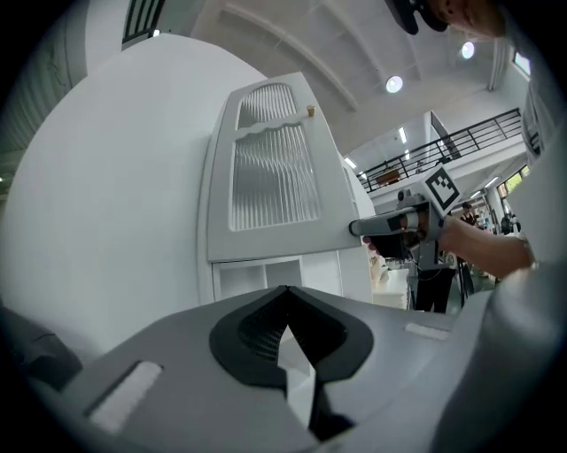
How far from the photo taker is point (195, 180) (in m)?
0.475

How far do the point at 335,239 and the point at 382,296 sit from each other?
1.327m

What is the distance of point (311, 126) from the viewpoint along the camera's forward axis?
266 mm

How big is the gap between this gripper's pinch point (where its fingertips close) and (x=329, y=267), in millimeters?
907

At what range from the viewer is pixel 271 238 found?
23.0 cm

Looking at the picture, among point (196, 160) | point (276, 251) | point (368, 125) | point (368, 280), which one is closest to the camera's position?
point (276, 251)

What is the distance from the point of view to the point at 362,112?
11.238 ft

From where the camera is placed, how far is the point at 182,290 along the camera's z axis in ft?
1.211

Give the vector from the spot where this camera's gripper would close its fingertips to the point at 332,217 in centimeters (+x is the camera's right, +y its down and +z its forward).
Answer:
(7.3, -6.8, 11.0)

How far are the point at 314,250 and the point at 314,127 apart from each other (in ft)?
0.890

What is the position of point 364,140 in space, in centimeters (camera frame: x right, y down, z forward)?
(294.4, -318.3, 404.1)

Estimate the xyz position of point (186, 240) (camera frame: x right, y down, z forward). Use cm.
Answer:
(-35.6, 5.3, 41.7)

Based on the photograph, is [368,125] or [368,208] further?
[368,125]

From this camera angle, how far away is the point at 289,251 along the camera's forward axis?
0.220 meters

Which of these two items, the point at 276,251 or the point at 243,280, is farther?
the point at 243,280

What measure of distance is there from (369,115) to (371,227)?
580.1 centimetres

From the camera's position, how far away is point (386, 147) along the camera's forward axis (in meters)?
4.269

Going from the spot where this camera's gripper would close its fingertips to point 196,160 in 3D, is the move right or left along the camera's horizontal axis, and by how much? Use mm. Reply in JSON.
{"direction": "left", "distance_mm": 396}

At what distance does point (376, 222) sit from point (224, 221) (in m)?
0.270

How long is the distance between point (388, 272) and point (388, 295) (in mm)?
672

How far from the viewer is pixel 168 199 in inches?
15.69

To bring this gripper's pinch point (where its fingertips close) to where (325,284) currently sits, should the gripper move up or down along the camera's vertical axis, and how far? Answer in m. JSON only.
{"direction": "down", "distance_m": 0.356}

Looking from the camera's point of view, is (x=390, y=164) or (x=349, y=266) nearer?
(x=349, y=266)

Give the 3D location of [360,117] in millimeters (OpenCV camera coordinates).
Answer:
(2625, -3816, 3555)

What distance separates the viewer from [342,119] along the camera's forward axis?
12.223 feet

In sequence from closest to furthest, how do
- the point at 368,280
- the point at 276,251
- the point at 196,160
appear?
the point at 276,251, the point at 196,160, the point at 368,280

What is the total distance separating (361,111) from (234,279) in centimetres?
583.0
